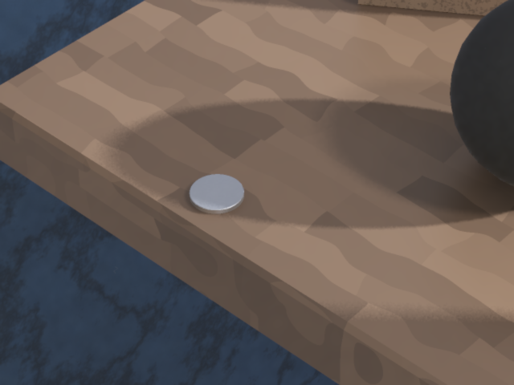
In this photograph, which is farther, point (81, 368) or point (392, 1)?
point (81, 368)

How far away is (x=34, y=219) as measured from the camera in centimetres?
104.2

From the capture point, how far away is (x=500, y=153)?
0.475 meters

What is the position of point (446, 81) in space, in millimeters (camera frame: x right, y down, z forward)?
(70, -41, 553)

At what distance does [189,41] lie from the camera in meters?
0.574

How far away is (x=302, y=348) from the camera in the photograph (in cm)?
48.4

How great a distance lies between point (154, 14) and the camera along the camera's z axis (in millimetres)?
588

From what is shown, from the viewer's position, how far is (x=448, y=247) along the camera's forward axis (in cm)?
48.6

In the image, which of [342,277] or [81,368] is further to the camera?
[81,368]

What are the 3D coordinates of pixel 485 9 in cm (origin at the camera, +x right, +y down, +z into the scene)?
(8.8, -7.1, 58.1)

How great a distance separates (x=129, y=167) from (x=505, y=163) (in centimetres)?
13.0

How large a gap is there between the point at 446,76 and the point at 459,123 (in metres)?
0.071

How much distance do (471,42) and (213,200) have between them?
0.327 feet

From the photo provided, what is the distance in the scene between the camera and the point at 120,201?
518 mm

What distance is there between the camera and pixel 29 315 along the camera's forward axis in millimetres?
1087

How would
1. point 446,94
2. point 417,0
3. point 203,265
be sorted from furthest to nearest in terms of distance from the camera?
point 417,0, point 446,94, point 203,265
